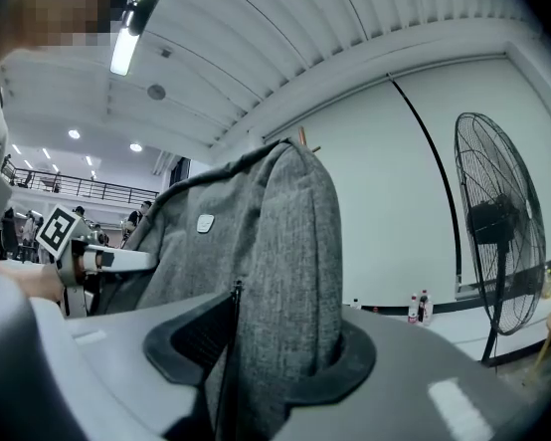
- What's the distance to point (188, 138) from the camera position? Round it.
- Depth: 217 cm.
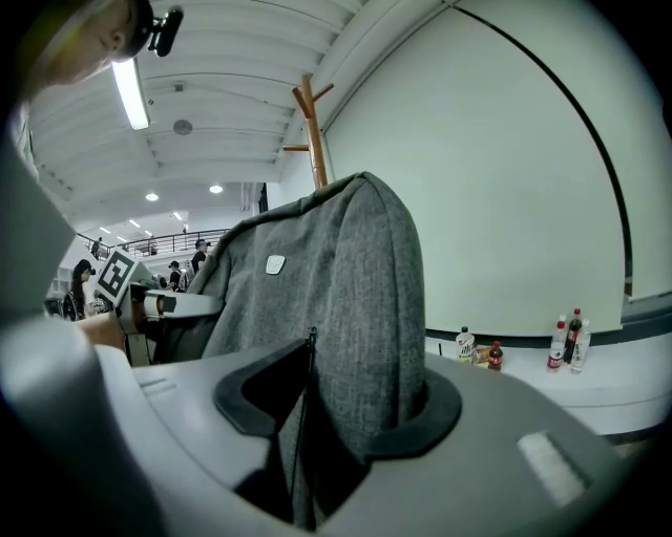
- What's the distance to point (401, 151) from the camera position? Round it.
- Depth: 86 cm.
